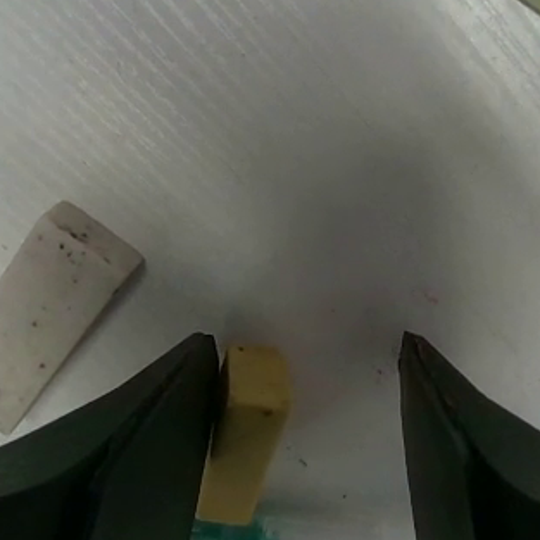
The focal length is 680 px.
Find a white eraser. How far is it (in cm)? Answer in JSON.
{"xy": [71, 264], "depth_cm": 13.8}
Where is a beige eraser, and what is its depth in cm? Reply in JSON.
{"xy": [256, 371], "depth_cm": 14.1}
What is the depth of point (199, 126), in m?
0.13
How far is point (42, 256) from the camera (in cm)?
13.8
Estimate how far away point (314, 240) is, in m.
0.14
